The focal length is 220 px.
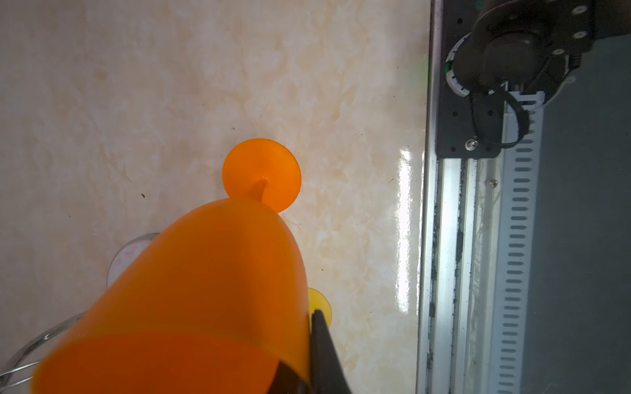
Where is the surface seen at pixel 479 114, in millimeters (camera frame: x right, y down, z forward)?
(208, -93, 265)

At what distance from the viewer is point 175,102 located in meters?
0.316

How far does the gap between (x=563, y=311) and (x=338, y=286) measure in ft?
0.934

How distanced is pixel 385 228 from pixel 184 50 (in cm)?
36.3

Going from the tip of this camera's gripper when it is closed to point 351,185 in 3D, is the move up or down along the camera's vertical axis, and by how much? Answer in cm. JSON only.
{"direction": "up", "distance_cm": 6.6}

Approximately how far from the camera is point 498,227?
28.2 centimetres

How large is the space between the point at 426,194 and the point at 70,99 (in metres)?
0.535

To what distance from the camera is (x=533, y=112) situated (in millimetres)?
267

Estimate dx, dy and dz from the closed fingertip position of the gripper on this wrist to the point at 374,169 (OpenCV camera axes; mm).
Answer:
(91, -85, 200)

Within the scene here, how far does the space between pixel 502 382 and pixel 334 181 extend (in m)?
0.338

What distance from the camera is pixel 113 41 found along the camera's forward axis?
319 millimetres

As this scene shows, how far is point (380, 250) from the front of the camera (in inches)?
11.87

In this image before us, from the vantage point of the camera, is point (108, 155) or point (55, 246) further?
point (55, 246)

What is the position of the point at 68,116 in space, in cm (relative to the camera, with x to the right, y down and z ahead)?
(-36.4, -11.6, 33.5)

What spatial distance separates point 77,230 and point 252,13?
1.338 ft

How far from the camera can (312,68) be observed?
293mm

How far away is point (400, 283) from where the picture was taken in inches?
11.91

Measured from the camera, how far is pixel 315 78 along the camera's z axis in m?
0.293

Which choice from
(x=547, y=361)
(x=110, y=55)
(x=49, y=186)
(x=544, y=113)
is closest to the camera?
(x=544, y=113)

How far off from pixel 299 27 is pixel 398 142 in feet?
0.632

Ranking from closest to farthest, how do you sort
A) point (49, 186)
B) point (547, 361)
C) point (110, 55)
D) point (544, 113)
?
point (544, 113), point (547, 361), point (110, 55), point (49, 186)

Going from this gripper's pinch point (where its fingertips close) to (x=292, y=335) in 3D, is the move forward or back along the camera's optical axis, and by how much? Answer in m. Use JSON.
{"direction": "back", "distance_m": 0.029}

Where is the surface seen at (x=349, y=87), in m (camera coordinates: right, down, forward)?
(0.056, -0.135, 0.290)

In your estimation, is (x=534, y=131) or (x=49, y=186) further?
(x=49, y=186)

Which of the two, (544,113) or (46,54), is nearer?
(544,113)

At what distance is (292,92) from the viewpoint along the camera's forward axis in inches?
11.72

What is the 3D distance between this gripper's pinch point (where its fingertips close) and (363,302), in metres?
0.246
